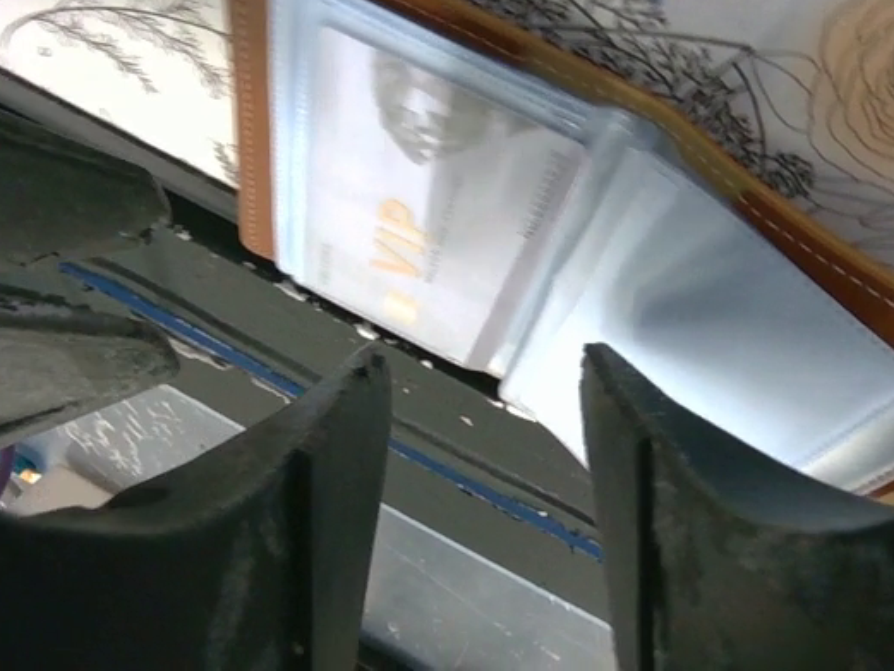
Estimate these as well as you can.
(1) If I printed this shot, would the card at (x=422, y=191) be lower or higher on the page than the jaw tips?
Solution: In the shot, the card at (x=422, y=191) appears higher than the jaw tips.
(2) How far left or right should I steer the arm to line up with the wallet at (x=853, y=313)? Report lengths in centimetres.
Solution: From here, 6.4 cm right.
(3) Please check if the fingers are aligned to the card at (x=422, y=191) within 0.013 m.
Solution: No.
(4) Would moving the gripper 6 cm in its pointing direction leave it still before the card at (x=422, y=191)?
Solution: No.
